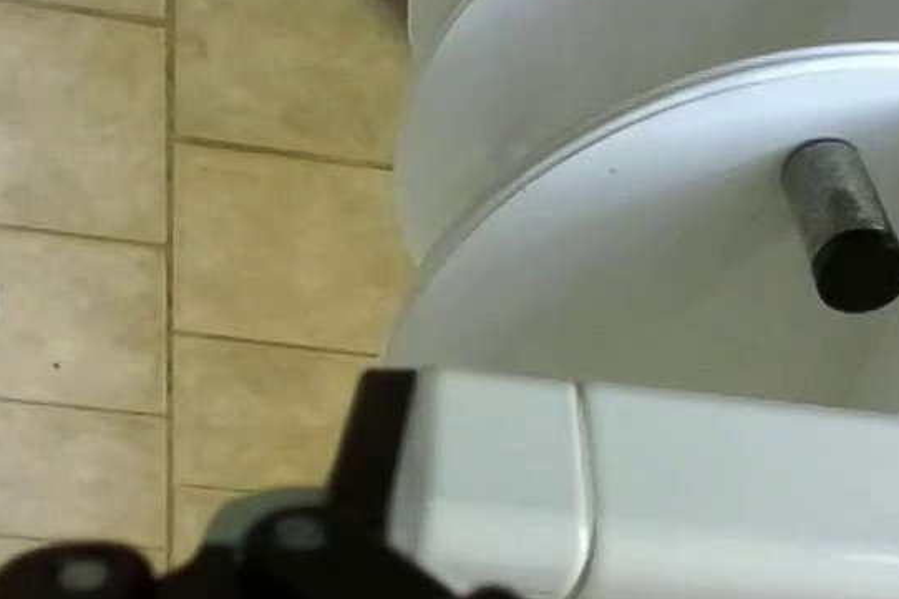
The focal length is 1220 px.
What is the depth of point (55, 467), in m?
1.737
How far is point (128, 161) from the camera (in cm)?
137.7
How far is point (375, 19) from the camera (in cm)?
125.8
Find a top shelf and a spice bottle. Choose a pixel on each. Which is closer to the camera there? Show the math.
Top shelf: at (642, 246), depth: about 68.1 cm
Spice bottle: at (841, 213), depth: about 59.6 cm
Depths: 59.6 < 68.1
Closer to the camera: spice bottle
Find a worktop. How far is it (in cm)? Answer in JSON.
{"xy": [831, 501], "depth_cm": 37.4}
